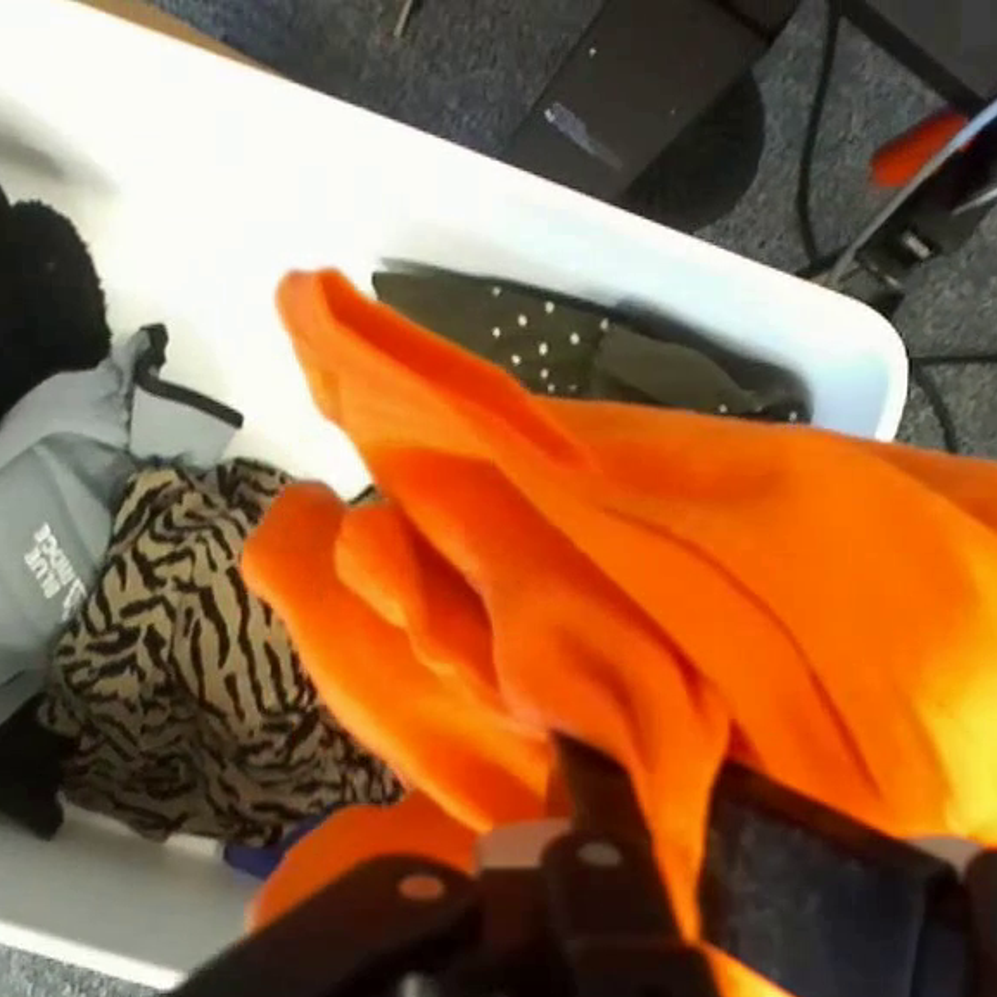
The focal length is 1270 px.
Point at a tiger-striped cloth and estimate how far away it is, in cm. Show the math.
Pixel: (194, 673)
Endpoints: (124, 492), (251, 845)
Span in the image = sqrt((251 - 124)**2 + (845 - 492)**2) = 375 px
Actual span ~ 16.1 cm
Distance = focal length * actual span / span in the image = 1270 * 16.1 / 375 = 54.5 cm
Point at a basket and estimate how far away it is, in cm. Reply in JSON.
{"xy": [247, 147], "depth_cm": 45.8}
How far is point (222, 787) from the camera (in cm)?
53.8
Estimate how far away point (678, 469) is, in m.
0.18
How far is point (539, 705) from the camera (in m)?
0.16
